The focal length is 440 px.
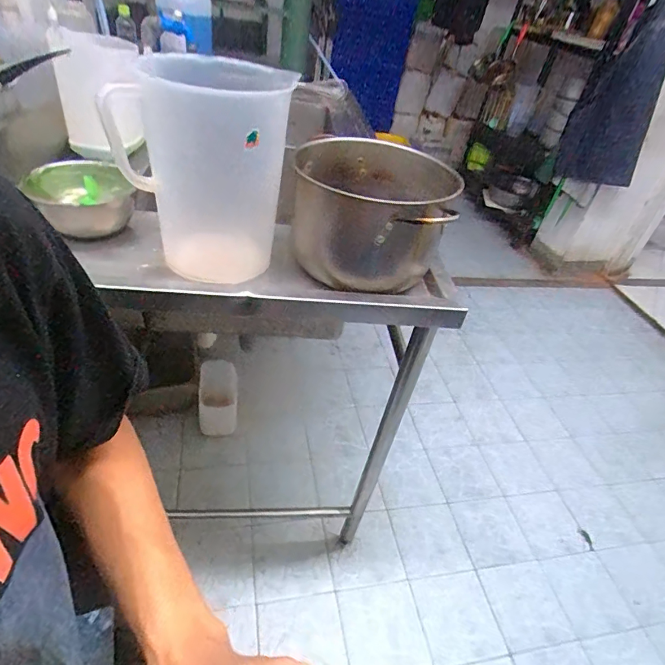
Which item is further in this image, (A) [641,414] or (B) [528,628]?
(A) [641,414]

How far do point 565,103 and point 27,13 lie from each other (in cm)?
231.3

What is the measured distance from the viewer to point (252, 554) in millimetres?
1181

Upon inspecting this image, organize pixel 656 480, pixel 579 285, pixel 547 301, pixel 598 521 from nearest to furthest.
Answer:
pixel 598 521, pixel 656 480, pixel 547 301, pixel 579 285

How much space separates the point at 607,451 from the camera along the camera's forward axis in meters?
1.577

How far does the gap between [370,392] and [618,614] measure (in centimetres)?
95.6

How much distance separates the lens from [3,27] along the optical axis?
4.464 ft

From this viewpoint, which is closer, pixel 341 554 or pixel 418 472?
pixel 341 554

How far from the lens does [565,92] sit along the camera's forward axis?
2.172 metres

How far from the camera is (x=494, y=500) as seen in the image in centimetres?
137.1

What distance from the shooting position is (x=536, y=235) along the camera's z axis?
8.120ft

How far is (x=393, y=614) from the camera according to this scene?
1.104 m

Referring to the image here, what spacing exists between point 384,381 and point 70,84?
1319 mm

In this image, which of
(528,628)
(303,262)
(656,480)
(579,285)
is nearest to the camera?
(303,262)

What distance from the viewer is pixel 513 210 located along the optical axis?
2.611 meters

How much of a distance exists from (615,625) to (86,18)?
214.6 centimetres

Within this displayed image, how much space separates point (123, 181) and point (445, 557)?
1.205 meters

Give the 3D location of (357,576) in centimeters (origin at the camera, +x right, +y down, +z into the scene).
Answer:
(6.5, 64.1, 116.3)

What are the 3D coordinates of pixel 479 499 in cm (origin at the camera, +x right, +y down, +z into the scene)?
(45.3, 51.4, 136.1)

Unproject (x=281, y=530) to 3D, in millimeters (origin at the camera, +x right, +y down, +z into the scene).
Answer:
(-140, 548, 1224)

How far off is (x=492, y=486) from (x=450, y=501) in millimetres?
166

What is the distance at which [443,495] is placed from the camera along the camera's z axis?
4.469 feet

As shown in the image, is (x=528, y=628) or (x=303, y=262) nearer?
(x=303, y=262)
